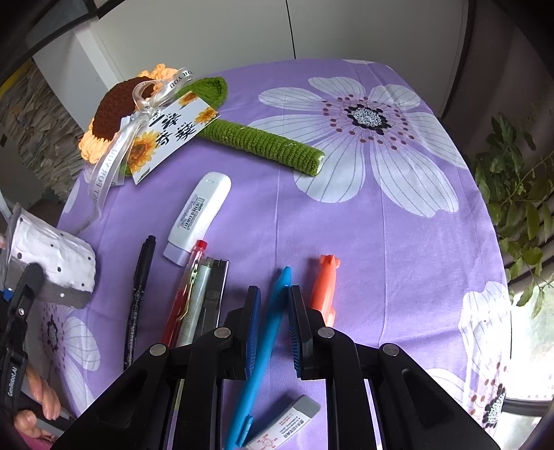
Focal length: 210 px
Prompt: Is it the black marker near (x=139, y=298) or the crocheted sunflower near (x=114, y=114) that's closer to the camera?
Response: black marker

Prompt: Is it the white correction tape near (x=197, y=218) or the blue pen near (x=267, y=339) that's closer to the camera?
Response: blue pen

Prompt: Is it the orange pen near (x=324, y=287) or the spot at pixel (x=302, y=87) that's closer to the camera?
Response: orange pen near (x=324, y=287)

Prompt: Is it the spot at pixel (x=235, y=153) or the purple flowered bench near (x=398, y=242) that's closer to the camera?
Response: purple flowered bench near (x=398, y=242)

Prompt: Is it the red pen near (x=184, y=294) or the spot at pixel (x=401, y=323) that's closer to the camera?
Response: spot at pixel (x=401, y=323)

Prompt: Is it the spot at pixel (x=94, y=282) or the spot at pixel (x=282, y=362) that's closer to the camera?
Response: spot at pixel (x=282, y=362)

